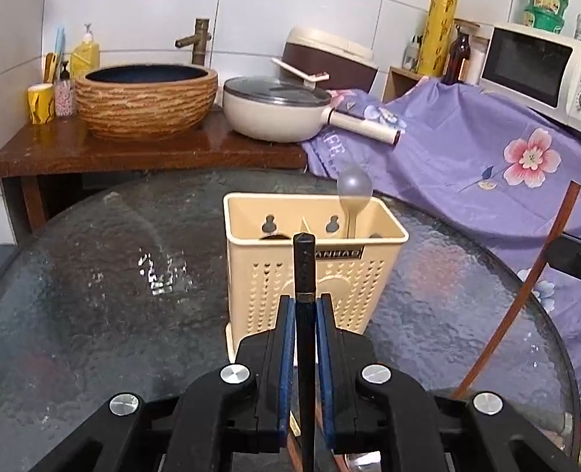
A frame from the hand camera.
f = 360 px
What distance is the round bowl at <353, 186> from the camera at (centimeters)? Roughly 32.6 cm.
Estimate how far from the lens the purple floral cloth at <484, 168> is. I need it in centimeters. Roughly 84.5 cm.
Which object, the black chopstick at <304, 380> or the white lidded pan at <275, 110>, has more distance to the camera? Probably the white lidded pan.
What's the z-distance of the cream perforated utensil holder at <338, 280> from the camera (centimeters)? 28.7 cm, roughly.
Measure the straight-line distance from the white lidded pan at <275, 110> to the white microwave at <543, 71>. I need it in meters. roughly 0.762 m
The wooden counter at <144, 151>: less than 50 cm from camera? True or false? false
